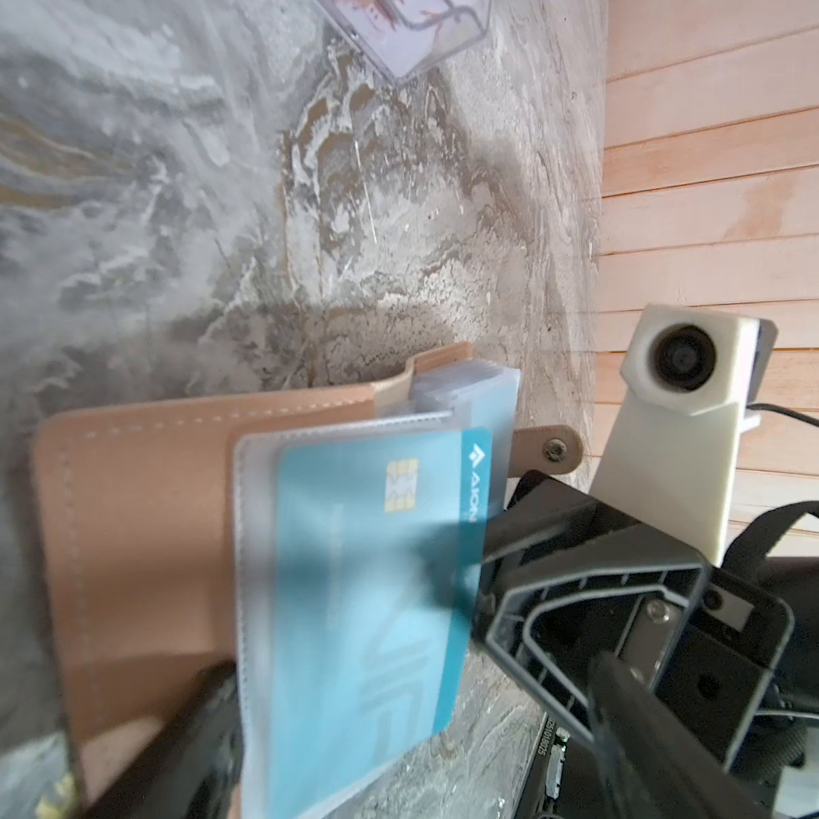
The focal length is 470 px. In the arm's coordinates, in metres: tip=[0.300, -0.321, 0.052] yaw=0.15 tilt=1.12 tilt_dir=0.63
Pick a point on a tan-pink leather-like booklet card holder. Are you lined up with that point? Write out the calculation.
Tan-pink leather-like booklet card holder: pixel (125, 535)
Spot straight below the gripper: (335, 660)
Gap right in the picture ≈ -0.037 m
Gap up in the picture ≈ 0.034 m
Picture right, in the arm's axes = (cos(yaw), sin(yaw)) = (cos(0.15), sin(0.15)) = (0.989, 0.149)
Picture up, in the arm's axes = (-sin(yaw), cos(yaw)) = (-0.149, 0.989)
Move = gap right × picture right + gap up × picture up = -0.037 × (0.989, 0.149) + 0.034 × (-0.149, 0.989) = (-0.042, 0.028) m
Goal = tip + move = (0.300, -0.321) + (-0.042, 0.028) = (0.258, -0.293) m
Distance to move = √((-0.042)² + 0.028²) = 0.050 m
Lined up (within 0.02 m)? 0.050 ≥ 0.02, so no
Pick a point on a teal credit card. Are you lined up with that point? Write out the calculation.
Teal credit card: pixel (369, 606)
Spot straight below the gripper: (335, 660)
Gap right in the picture ≈ 0.008 m
Gap up in the picture ≈ 0.010 m
Picture right, in the arm's axes = (cos(yaw), sin(yaw)) = (cos(0.15), sin(0.15)) = (0.989, 0.149)
Picture up, in the arm's axes = (-sin(yaw), cos(yaw)) = (-0.149, 0.989)
Move = gap right × picture right + gap up × picture up = 0.008 × (0.989, 0.149) + 0.010 × (-0.149, 0.989) = (0.006, 0.011) m
Goal = tip + move = (0.300, -0.321) + (0.006, 0.011) = (0.306, -0.310) m
Distance to move = √(0.006² + 0.011²) = 0.013 m
Lined up (within 0.02 m)? 0.013 < 0.02, so yes
